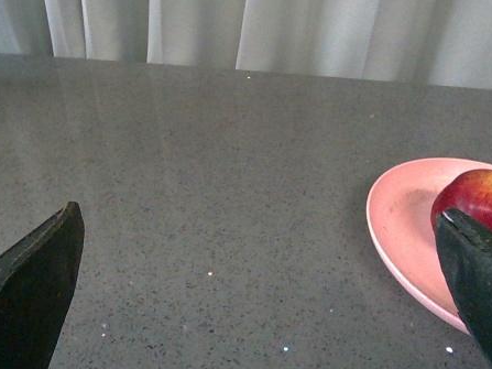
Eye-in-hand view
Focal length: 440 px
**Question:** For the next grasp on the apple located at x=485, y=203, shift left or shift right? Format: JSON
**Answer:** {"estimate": "right"}

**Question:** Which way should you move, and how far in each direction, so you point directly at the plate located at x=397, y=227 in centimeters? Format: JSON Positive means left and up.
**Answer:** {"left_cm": -17.1, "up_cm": -22.8}

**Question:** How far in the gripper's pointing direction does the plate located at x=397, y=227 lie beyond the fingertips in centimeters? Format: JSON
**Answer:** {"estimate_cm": 24.5}

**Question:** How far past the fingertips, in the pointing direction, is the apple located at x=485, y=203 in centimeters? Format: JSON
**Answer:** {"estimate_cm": 20.9}

